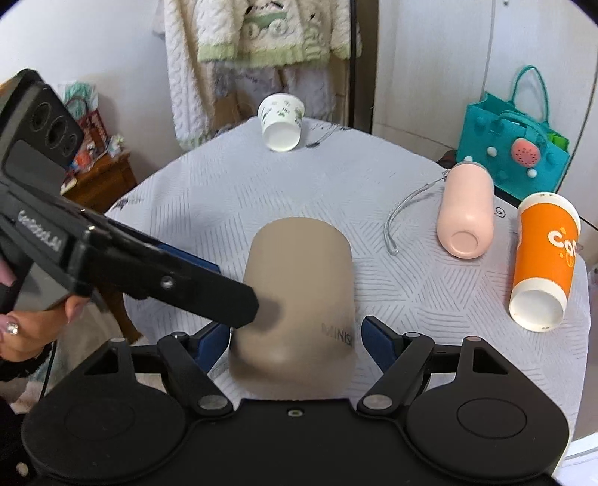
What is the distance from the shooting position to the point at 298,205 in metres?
0.301

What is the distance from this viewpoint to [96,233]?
0.212 ft

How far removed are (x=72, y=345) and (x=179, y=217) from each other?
566mm

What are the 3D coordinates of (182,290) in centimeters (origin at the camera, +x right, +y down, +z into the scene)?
(-3.9, 1.1, 9.2)

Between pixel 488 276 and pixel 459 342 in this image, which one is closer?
pixel 459 342

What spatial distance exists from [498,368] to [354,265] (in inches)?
7.28

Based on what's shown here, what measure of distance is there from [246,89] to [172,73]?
1.879 feet

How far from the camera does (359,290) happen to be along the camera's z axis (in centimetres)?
22.9

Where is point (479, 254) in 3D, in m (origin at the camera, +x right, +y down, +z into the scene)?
(0.178, -0.005, 0.222)

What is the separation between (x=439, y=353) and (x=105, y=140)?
1302 mm

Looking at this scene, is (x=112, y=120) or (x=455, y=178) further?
(x=112, y=120)

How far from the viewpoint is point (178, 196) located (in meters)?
0.328

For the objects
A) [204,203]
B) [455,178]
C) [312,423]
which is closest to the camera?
[312,423]

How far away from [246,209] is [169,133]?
1.367 m

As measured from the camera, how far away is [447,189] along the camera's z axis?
259mm

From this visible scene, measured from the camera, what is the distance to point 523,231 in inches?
8.43

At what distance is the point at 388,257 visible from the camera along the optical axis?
250mm

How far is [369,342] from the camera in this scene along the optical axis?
12.1cm

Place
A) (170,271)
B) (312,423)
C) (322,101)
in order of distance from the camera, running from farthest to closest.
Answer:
1. (322,101)
2. (170,271)
3. (312,423)

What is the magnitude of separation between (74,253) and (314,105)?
3.492 ft

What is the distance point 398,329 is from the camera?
0.668 ft

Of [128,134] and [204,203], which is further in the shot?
[128,134]

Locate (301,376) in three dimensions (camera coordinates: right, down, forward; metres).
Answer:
(0.004, 0.049, 0.110)
